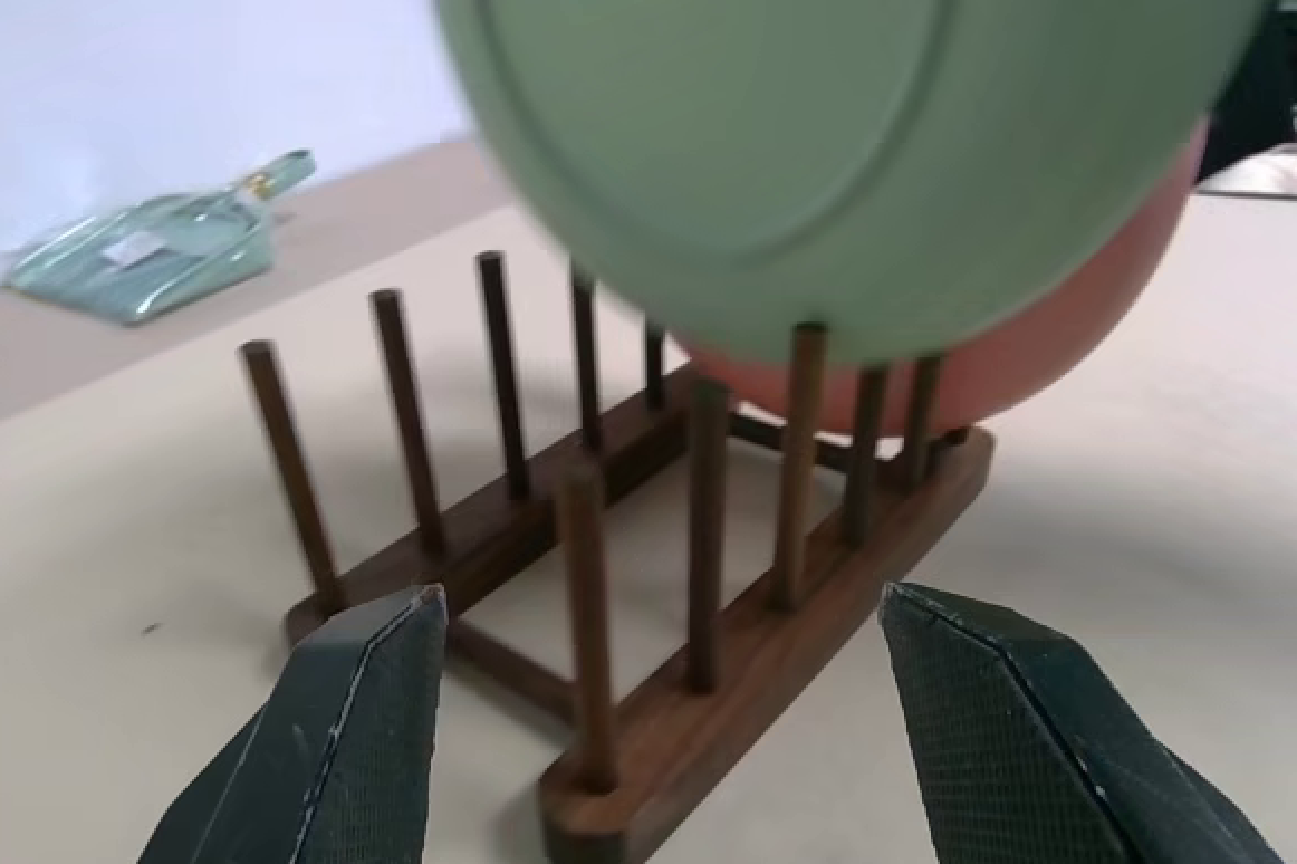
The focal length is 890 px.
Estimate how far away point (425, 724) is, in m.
0.095
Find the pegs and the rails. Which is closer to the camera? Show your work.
Pegs: at (402, 423), depth ≈ 24.5 cm
Rails: at (762, 670), depth ≈ 21.5 cm
Comparison: 21.5 < 24.5
Closer: rails
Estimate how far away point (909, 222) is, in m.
0.172
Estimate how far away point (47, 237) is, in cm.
57.8
